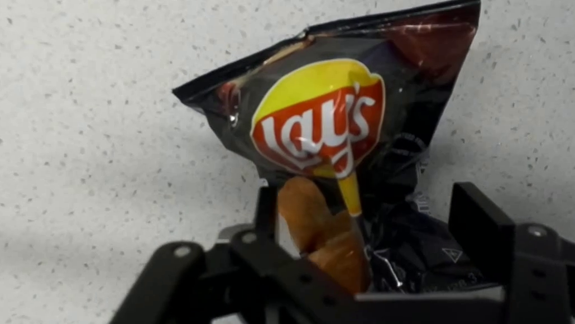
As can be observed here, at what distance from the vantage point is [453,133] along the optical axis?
20.9cm

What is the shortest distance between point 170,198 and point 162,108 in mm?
48

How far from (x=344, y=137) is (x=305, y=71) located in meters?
0.03

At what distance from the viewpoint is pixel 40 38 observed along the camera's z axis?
0.643 ft

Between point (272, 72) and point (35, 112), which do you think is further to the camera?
point (35, 112)

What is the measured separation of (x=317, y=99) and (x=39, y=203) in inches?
6.63

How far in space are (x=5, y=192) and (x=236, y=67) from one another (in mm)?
148

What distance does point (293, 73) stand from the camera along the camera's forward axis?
151 mm

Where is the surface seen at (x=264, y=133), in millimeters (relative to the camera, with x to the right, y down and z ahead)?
(-9, -11, 154)

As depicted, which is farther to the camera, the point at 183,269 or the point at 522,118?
the point at 522,118

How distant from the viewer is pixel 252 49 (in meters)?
0.20

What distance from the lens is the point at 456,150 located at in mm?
211

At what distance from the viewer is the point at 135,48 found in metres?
0.20

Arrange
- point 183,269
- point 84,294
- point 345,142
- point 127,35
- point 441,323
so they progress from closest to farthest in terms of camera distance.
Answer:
point 441,323 < point 183,269 < point 345,142 < point 127,35 < point 84,294

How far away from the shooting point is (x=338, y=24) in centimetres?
16.1

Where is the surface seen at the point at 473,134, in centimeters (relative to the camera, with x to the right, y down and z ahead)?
(9.6, -1.4, 20.9)

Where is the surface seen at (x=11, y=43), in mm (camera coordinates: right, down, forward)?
(-133, -57, 197)

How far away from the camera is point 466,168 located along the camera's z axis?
0.21 meters

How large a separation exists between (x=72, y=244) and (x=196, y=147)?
0.09 m

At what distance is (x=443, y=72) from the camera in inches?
6.13

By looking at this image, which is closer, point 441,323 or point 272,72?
point 441,323

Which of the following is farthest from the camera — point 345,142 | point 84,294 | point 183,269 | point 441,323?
point 84,294

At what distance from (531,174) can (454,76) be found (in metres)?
0.09
